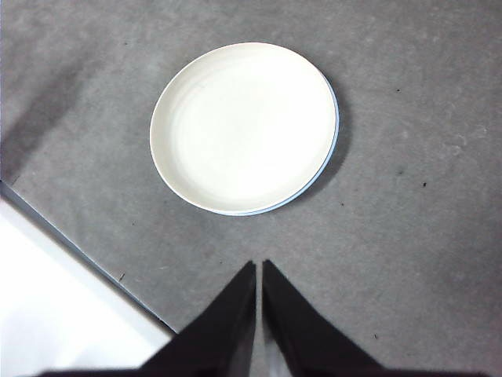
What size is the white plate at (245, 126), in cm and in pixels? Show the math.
Actual span ≈ 20.1 cm
Edge pixels: (204, 208), (284, 48)
Apparent span = √((284 - 204)² + (208 - 48)²) = 179 px
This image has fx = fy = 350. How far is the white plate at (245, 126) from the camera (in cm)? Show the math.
Distance = focal length × actual span / apparent span = 350 × 20.1 / 179 = 39.3 cm
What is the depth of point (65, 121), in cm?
48.7
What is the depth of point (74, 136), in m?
0.475
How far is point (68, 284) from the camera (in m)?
0.405
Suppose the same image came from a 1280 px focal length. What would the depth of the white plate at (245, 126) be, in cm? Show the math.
Distance = focal length × actual span / apparent span = 1280 × 20.1 / 179 = 143.7 cm
